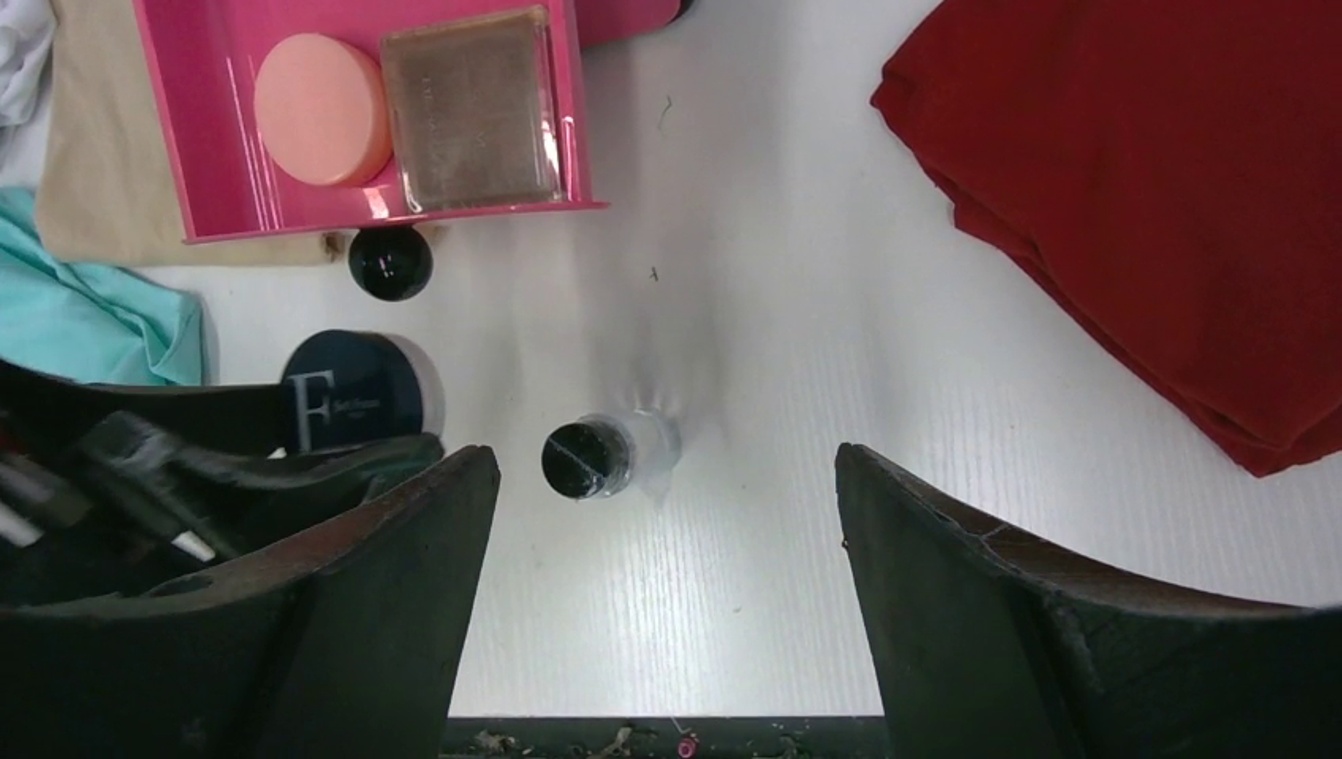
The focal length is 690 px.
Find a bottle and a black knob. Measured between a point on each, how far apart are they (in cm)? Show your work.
Bottle: pixel (613, 451), depth ~ 26.5 cm
Black knob: pixel (388, 249), depth ~ 25.3 cm
Gap in the image plane ~ 11.2 cm
Depth gap = 26.5 - 25.3 = 1.2 cm
Straight-line distance = sqrt(gap in the image plane**2 + depth gap**2) = sqrt(11.2**2 + 1.2**2) = 11.3 cm
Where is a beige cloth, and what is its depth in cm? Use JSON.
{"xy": [109, 217], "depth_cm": 43.7}
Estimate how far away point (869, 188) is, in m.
0.320
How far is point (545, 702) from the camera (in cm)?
36.6
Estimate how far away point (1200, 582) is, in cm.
27.9
